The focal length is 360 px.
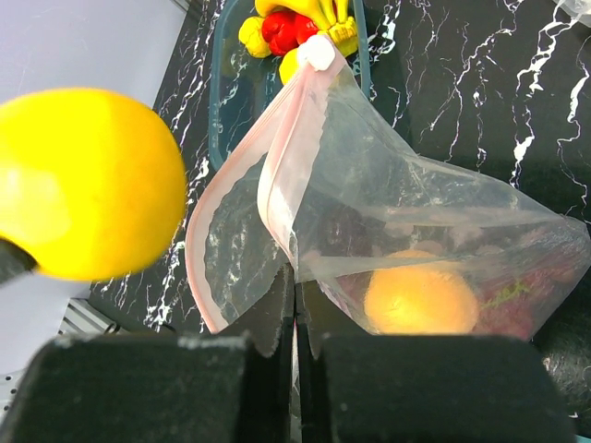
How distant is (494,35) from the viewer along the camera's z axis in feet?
1.359

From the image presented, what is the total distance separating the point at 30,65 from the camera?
0.646 meters

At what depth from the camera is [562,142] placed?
35.1 cm

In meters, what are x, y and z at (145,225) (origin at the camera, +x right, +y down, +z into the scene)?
(-0.058, 0.000, 0.136)

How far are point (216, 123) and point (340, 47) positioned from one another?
26.2 cm

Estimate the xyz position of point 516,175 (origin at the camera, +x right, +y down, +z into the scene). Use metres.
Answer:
(0.222, -0.051, 0.366)

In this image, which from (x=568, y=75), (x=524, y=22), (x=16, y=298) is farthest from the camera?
(x=16, y=298)

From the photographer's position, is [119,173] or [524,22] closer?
[119,173]

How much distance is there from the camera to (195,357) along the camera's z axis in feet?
0.107

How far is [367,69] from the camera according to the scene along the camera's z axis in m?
0.400

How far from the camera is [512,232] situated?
32.7 centimetres

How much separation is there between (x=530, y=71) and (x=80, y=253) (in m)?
0.450

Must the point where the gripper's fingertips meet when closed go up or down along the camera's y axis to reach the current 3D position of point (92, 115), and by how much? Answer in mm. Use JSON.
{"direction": "up", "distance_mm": 58}

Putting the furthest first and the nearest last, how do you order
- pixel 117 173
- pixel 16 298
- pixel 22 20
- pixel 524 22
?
pixel 16 298, pixel 22 20, pixel 524 22, pixel 117 173

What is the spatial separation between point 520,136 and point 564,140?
3.9 centimetres

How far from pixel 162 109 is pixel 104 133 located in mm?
712

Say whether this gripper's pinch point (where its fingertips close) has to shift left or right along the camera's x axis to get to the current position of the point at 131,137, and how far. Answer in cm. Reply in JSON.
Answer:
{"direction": "left", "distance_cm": 5.9}

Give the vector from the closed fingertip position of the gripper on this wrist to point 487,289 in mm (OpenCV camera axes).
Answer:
(169, 38, 171)

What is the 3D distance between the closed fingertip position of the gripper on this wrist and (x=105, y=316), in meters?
0.686

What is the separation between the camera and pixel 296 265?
0.128m

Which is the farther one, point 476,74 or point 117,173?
point 476,74

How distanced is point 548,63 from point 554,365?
0.991 ft

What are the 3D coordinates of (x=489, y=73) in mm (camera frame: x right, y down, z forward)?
(217, -173, 407)

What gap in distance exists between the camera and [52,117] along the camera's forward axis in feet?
0.400

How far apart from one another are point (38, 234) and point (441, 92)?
0.438 meters

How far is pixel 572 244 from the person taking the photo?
323mm

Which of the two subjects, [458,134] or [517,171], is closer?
[517,171]
